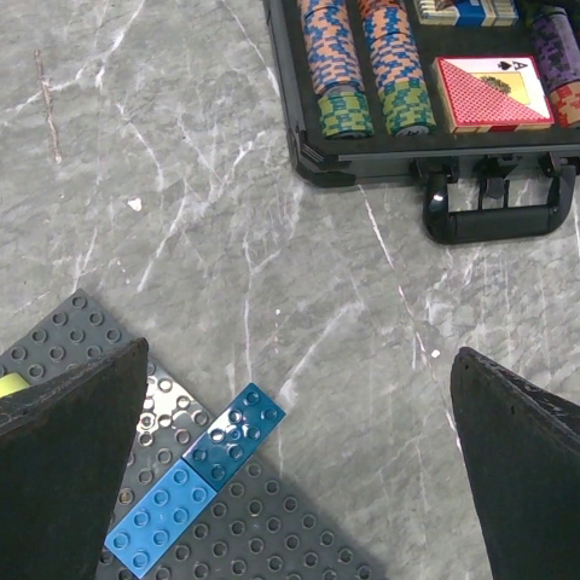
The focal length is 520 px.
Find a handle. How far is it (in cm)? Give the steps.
Position in the image: (481, 224)
Edge pixels: (499, 177), (503, 240)
Size in the image = √((503 - 499)² + (240 - 177)²) = 63 px
Physical size ≈ 5.2 cm
Distance from the camera = focal length × physical size / size in the image = 520 × 5.2 / 63 = 42.9 cm
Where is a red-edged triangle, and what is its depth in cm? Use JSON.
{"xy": [485, 108], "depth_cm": 41.3}
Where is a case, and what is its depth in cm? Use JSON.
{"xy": [431, 160], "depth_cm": 40.3}
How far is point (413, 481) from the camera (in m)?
0.379
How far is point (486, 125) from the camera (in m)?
0.410
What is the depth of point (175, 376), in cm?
36.7
